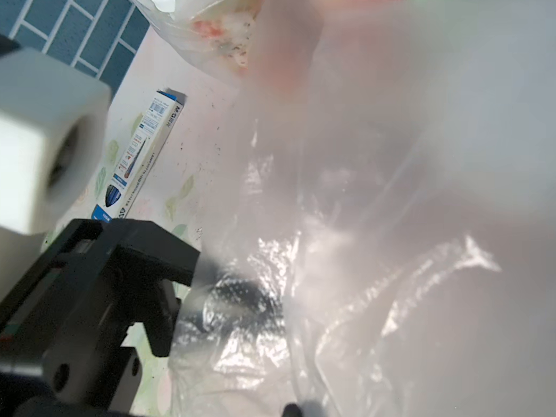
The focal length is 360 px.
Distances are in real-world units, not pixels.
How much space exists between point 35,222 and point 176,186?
16.01 inches

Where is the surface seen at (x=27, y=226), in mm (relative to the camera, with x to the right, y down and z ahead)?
(-50, 3, 75)

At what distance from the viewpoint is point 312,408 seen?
9.2cm

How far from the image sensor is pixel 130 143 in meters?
0.521

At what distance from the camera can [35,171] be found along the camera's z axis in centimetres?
7.0

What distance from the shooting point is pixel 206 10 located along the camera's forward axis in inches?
10.47

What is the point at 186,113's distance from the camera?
50.1cm

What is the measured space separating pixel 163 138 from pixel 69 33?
0.243m

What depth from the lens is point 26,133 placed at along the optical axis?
6.8cm

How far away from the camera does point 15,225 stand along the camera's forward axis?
75 millimetres

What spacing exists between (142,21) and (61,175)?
67.5 cm

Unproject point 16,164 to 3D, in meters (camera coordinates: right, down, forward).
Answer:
(-0.049, -0.008, 0.070)

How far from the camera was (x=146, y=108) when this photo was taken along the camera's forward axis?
0.551m

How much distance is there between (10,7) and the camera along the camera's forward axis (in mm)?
515

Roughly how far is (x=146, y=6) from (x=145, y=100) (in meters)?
0.294

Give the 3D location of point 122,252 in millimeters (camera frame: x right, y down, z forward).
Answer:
(-52, 14, 123)
